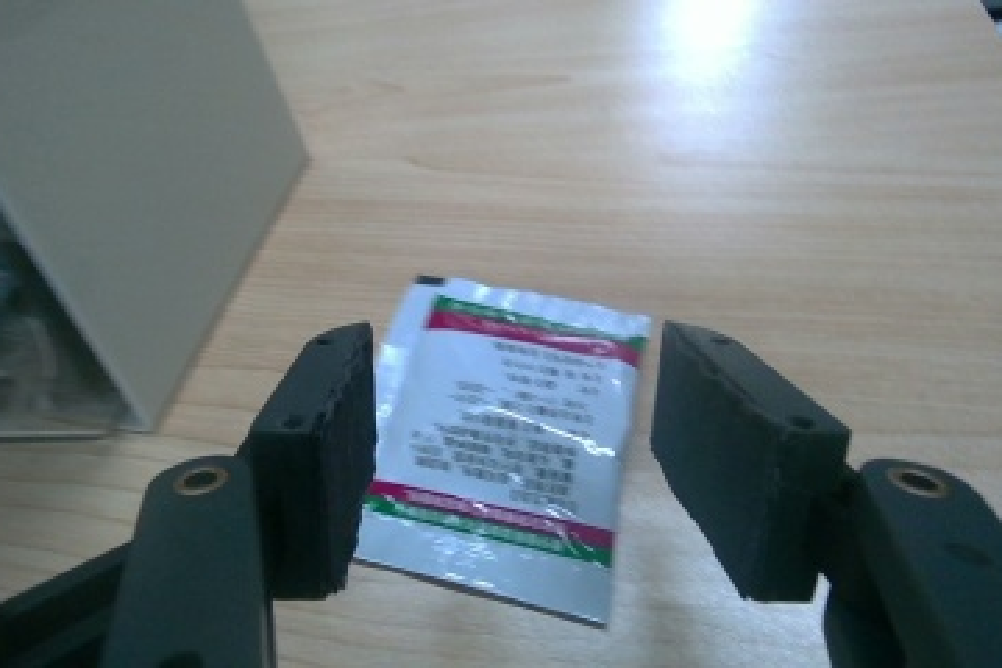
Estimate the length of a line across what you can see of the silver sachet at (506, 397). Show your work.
Physical span ≈ 8.1 cm
Edges: (478, 592), (522, 291)
Span in the image = √((522 − 478)² + (592 − 291)²) = 304 px
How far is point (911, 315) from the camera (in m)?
0.155
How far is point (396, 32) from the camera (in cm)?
29.7
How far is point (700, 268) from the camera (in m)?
0.175
